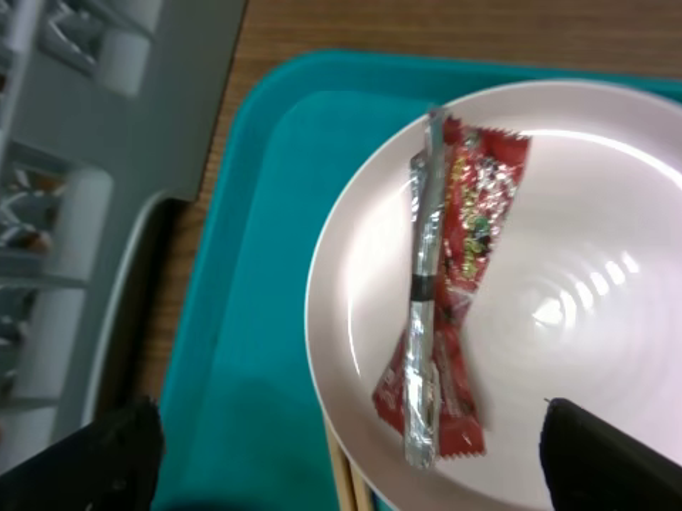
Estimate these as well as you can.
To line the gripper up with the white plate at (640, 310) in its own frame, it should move 4.4 in to the right and 0.9 in down.
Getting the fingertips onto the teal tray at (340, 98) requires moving 0.2 in to the left, 1.8 in up and 6.8 in forward.
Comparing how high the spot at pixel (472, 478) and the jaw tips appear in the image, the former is lower.
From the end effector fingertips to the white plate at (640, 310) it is 5.6 in.
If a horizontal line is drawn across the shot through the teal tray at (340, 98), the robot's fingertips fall below it.
